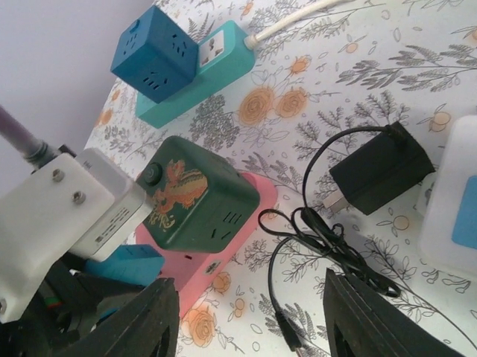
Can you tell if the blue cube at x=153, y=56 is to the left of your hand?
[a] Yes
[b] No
[a]
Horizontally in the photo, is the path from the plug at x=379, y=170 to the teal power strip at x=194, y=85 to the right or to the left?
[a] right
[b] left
[b]
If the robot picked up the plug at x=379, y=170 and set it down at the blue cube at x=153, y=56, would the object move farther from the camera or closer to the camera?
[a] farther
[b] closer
[a]
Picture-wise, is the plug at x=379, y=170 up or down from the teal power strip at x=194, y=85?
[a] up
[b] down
[b]
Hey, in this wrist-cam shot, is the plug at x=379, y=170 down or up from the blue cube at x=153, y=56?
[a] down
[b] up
[a]
